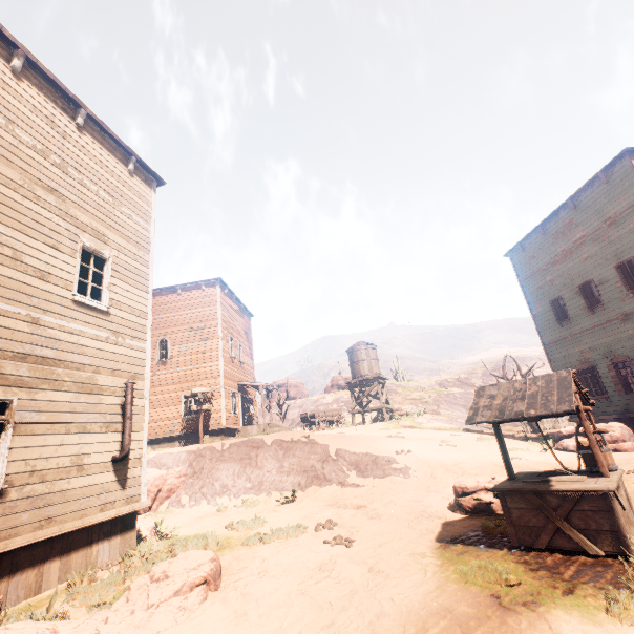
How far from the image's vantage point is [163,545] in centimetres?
774

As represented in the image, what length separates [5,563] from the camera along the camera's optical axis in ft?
18.5

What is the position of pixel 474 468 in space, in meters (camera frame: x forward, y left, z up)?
(11.10, -5.21, -5.01)

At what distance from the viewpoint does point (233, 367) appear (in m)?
24.3

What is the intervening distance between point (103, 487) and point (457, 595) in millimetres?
7335

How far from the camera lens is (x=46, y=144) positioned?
26.2ft

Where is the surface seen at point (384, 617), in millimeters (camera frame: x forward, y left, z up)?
(3675, -737, -3277)

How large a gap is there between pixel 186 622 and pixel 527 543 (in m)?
4.75

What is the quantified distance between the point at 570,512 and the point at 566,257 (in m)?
16.6

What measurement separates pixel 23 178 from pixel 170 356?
16857 mm

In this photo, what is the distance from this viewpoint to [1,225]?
6625 mm

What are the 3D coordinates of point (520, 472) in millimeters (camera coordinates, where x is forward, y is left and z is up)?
(6076, -3669, -2820)

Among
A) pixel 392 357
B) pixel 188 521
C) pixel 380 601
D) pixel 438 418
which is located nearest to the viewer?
pixel 380 601

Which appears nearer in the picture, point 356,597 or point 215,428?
point 356,597

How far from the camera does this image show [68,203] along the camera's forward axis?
8.22 metres

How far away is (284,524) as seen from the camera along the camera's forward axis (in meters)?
8.50

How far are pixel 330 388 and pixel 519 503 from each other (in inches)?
1865

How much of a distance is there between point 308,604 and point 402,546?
7.13 ft

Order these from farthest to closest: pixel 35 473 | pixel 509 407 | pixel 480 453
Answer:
1. pixel 480 453
2. pixel 35 473
3. pixel 509 407

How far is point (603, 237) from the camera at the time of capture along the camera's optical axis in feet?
49.6

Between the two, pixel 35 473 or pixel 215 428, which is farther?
pixel 215 428

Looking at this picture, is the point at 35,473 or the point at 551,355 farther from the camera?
the point at 551,355

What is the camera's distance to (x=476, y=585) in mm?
4036
